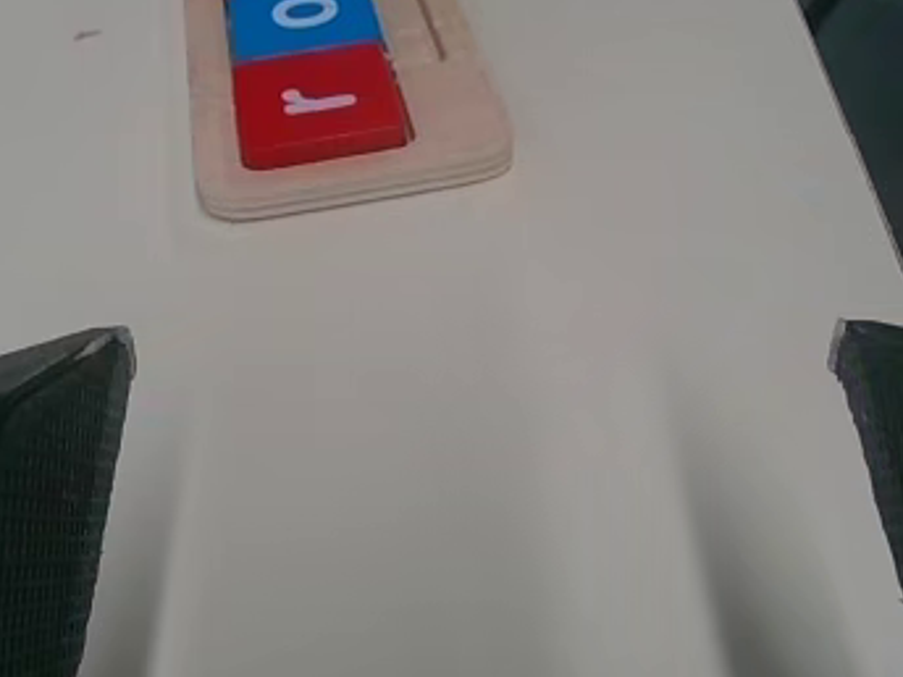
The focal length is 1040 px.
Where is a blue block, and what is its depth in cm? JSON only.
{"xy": [290, 17], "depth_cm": 23.4}
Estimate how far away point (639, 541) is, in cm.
14.7
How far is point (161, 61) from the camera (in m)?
0.234
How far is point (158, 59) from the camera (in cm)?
23.4
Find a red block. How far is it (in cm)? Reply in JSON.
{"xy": [308, 108], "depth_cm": 21.1}
